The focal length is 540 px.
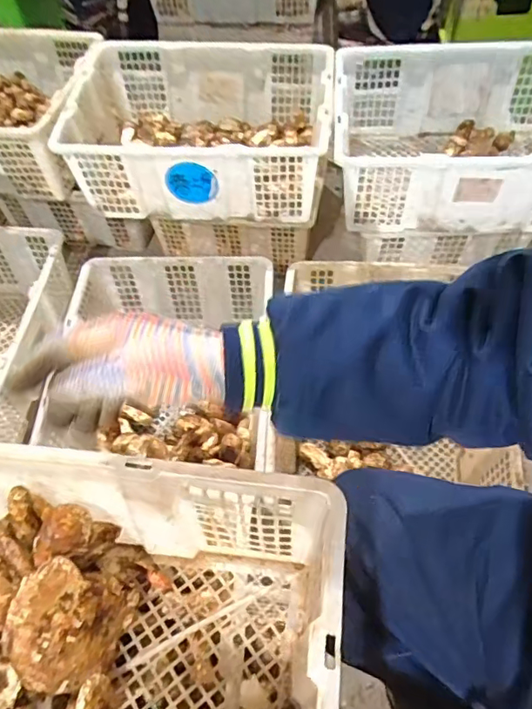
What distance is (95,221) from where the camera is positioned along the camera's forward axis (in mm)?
1188

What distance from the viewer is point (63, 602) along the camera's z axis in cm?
42.3

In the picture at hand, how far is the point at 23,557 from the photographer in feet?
1.46

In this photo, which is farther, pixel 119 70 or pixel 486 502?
pixel 119 70

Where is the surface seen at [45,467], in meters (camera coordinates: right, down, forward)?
(-0.178, 0.092, 0.432)

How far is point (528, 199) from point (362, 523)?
669 mm

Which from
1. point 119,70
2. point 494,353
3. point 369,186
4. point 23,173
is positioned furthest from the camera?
point 119,70

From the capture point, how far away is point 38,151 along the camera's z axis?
3.325 ft

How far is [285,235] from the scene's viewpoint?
1081 mm

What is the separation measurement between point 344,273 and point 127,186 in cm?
41.9

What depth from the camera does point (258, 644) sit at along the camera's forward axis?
1.547 ft

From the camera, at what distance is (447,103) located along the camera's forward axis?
1.09 metres

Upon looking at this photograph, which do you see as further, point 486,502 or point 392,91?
point 392,91

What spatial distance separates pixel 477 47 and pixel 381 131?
0.22 meters

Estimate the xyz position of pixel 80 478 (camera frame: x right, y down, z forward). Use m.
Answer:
(-0.151, 0.102, 0.434)

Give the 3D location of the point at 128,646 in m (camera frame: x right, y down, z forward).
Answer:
(-0.127, 0.270, 0.477)

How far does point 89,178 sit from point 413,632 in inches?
35.18

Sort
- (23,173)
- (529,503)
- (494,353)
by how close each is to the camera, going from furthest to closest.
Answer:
(23,173), (529,503), (494,353)

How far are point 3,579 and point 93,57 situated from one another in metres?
1.05

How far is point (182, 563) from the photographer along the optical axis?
1.713ft

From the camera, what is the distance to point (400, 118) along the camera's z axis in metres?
1.13

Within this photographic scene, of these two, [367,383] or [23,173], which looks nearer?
[367,383]

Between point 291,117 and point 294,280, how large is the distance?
405 millimetres
